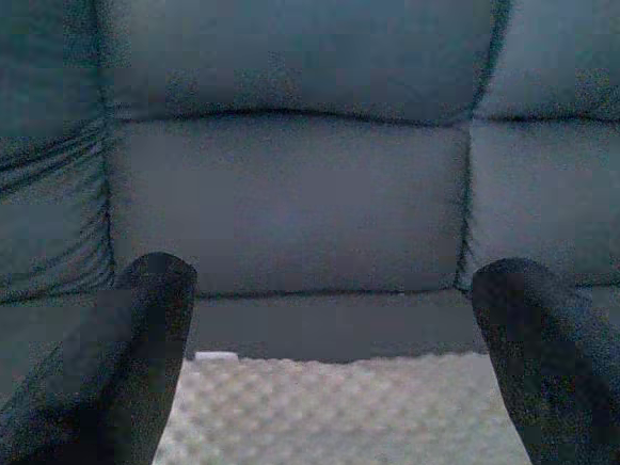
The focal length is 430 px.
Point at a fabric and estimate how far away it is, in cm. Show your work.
Location: (276, 203)
Edges: (111, 206), (462, 201)
Size in the image = √((462 - 111)² + (206 - 201)²) = 351 px
True size ≈ 49.6 cm
Depth = focal length × true size / size in the image = 430 × 49.6 / 351 = 60.8 cm
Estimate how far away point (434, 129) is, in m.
0.62
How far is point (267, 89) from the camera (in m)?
0.54
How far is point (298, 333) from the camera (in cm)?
53.2
